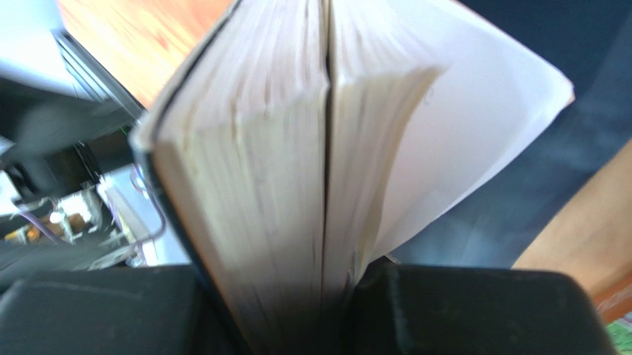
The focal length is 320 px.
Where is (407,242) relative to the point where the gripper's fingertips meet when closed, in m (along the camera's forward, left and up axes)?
(0.047, -0.059, -0.024)

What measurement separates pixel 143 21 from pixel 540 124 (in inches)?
14.04

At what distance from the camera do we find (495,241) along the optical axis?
0.503ft

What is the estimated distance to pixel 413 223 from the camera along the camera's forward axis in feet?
0.607

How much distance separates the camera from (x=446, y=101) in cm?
14.5

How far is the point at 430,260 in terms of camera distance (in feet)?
0.616

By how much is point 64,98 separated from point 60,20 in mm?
586

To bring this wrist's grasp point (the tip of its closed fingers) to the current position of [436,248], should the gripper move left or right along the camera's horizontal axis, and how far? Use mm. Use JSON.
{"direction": "right", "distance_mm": 72}

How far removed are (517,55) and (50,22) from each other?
0.744 metres

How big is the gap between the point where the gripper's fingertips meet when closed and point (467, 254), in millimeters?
88

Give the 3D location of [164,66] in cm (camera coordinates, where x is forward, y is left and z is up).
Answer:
(33.0, 15.4, 11.4)

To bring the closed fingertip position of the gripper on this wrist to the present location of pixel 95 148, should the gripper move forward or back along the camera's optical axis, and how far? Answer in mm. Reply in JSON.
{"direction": "forward", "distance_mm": 267}

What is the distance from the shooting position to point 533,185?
0.132m

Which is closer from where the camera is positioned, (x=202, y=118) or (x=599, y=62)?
(x=202, y=118)

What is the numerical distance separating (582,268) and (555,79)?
0.080 metres

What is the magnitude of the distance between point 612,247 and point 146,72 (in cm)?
42.3

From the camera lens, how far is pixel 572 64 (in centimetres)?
10.8

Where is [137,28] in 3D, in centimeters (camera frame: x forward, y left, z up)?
(33.8, 18.7, 15.9)

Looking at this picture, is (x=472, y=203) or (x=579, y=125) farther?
(x=472, y=203)

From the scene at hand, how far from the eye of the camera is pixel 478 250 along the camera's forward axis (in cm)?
16.2

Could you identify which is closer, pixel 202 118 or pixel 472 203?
pixel 202 118

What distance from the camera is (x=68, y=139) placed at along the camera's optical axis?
0.176 meters

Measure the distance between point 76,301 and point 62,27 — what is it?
2.488 ft

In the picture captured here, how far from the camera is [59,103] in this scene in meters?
0.157

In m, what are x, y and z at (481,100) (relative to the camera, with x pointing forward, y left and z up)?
(0.135, -0.072, 0.032)

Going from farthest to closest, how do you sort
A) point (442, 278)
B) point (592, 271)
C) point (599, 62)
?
point (592, 271)
point (599, 62)
point (442, 278)

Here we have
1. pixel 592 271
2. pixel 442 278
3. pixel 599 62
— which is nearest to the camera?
pixel 442 278
